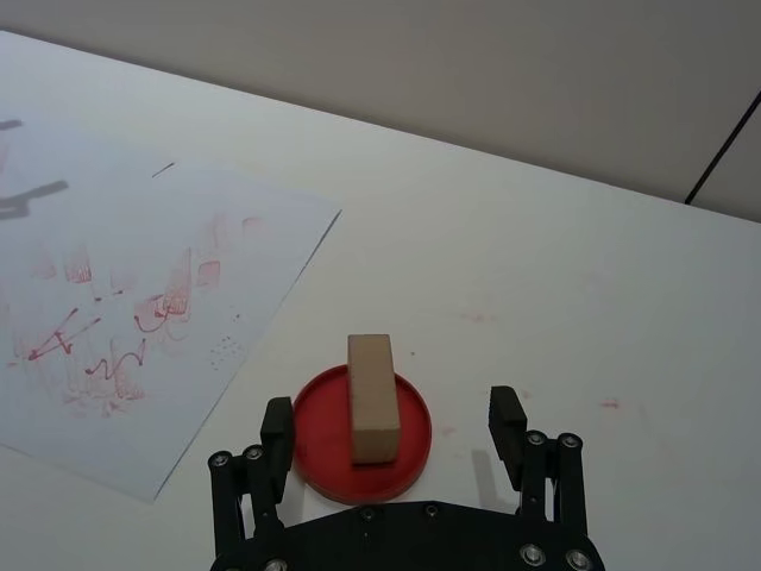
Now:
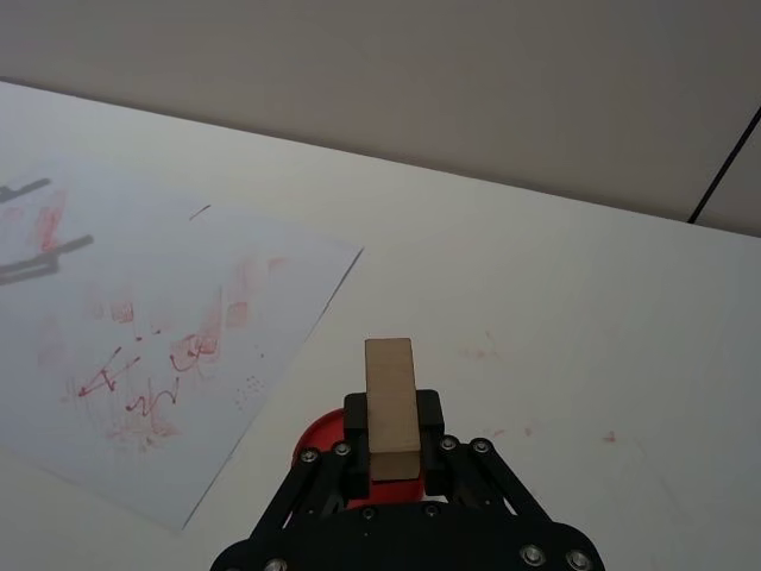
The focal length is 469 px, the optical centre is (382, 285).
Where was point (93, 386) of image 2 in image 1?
[46, 348]
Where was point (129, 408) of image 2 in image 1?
[89, 371]
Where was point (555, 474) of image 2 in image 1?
hidden
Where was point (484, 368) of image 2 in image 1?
[476, 329]
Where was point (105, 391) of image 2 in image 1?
[60, 354]
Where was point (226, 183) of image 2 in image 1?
[197, 139]
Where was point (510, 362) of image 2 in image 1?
[503, 323]
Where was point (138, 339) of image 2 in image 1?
[97, 300]
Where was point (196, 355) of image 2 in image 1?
[164, 315]
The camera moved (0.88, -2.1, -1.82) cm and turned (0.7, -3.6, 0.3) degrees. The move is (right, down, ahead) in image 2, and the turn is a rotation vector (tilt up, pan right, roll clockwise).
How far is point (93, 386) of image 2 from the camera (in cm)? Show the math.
Same point in image 1: (46, 348)
Lens distortion: small
With the camera's turn undone = (46, 348) rotated by (-0.7, 3.6, -0.3) degrees = (89, 353)
Parallax in y = 353 − 386 = -33 px
Pixels from centre = 353 − 285 = 68 px
Depth = (focal length × move down − pixels from centre × move ahead) ÷ parallax = (469 × (-2.1) − 68 × (-1.82)) ÷ (-33) = (-984.9 − (-123.76)) ÷ (-33) = -861.14 ÷ (-33) = 26.1 cm
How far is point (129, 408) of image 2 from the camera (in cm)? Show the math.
Same point in image 1: (89, 371)
Lens distortion: small
With the camera's turn undone = (89, 371) rotated by (-0.7, 3.6, -0.3) degrees = (128, 375)
Parallax in y = 375 − 408 = -33 px
Pixels from centre = 375 − 285 = 90 px
Depth = (focal length × move down − pixels from centre × move ahead) ÷ parallax = (469 × (-2.1) − 90 × (-1.82)) ÷ (-33) = (-984.9 − (-163.8)) ÷ (-33) = -821.1 ÷ (-33) = 24.9 cm
